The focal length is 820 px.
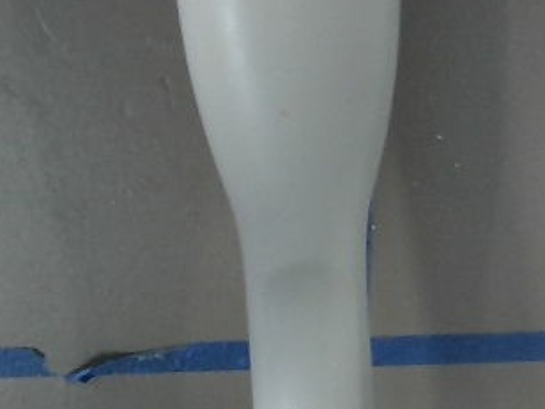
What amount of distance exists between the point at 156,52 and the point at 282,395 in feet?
0.28

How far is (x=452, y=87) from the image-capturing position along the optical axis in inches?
7.72

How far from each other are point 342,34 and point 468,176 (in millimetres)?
82

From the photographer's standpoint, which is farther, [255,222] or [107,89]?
[107,89]

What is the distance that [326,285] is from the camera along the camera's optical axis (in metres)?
0.15

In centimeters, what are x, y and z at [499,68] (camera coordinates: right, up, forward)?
(5.4, 3.2, 19.5)

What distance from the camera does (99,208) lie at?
20.8cm

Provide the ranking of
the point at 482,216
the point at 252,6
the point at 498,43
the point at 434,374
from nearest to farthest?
the point at 252,6, the point at 498,43, the point at 482,216, the point at 434,374

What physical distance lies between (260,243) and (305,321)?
0.054ft

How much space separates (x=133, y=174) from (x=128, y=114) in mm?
16

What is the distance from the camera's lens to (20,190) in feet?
0.67

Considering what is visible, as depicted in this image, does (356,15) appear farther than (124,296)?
No

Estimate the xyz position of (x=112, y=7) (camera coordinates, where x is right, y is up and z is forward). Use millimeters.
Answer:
(-37, 45, 186)

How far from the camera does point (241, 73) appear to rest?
140 mm

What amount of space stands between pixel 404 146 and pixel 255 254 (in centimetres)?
6.6

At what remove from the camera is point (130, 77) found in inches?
7.60

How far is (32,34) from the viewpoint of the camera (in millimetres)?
188

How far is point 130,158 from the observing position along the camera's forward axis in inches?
7.96

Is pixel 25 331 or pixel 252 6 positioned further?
pixel 25 331

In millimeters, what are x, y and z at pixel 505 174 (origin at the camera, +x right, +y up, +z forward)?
(58, 8, 207)

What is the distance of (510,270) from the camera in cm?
21.9

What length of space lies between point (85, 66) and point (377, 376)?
4.58 inches

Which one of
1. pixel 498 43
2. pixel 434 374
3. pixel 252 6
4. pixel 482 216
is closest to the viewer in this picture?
pixel 252 6
